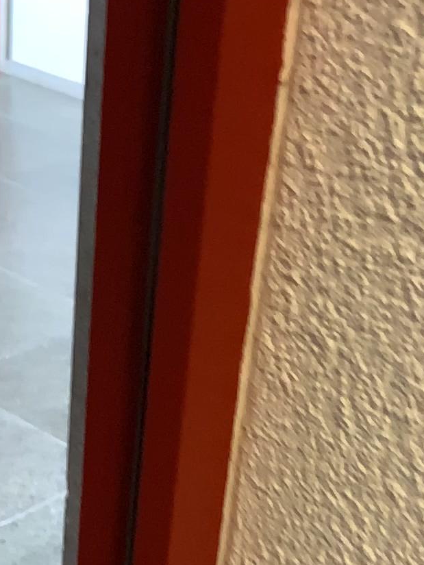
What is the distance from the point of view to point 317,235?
0.34m

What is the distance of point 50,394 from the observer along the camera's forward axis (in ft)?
10.6

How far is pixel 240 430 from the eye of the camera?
381 millimetres

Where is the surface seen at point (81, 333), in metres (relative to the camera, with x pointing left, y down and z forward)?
(0.05, 0.02, 0.41)

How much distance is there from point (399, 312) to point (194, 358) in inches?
2.6

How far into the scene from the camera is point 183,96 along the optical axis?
1.04 ft

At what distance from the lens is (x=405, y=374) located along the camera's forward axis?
1.07 ft

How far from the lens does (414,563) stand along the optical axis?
0.34 meters

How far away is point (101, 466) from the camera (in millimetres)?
408

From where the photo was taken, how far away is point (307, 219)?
339mm

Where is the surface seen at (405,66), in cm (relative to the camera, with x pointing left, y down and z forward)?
(-5, -6, 31)

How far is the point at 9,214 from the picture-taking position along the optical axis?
454 centimetres

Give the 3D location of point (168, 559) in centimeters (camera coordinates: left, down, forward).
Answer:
(2, 10, 39)
